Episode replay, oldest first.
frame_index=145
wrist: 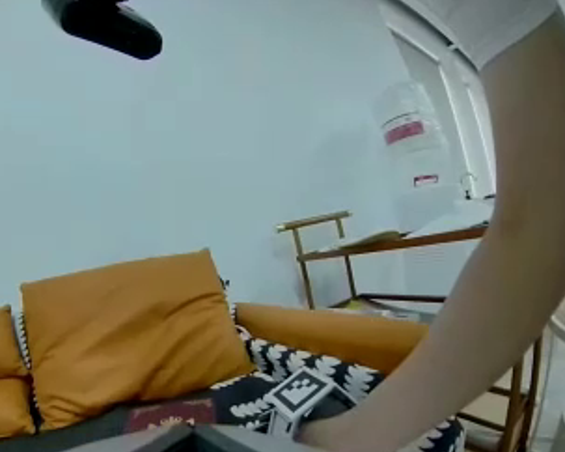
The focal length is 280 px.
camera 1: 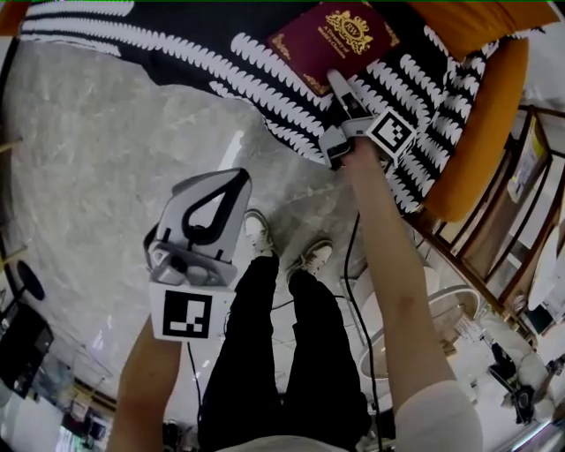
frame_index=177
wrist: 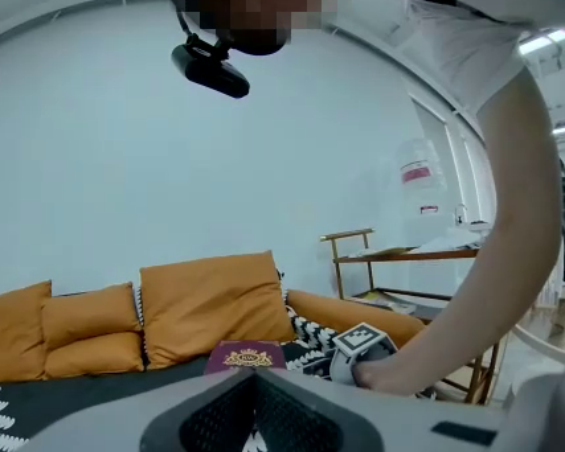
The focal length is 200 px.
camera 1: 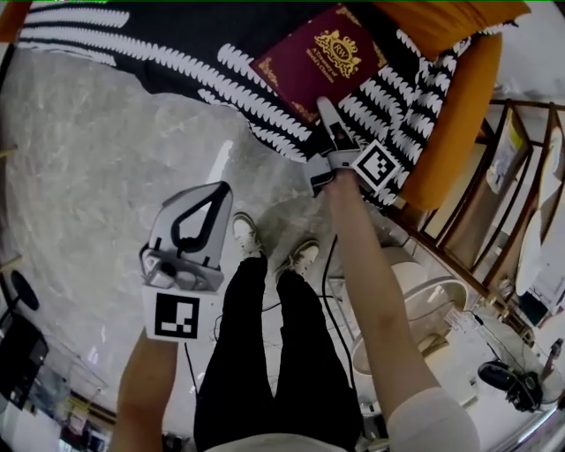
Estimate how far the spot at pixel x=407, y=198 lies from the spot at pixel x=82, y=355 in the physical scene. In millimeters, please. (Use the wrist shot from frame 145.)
1373
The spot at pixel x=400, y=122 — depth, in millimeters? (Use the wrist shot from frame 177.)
2112
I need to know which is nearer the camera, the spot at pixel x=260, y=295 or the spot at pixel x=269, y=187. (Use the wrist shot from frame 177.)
spot at pixel x=260, y=295
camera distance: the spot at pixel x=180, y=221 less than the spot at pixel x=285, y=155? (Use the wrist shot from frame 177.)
Yes
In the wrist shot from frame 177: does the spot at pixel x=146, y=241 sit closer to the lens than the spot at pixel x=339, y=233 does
Yes
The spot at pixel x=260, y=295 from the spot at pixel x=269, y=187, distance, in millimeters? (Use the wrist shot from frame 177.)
662
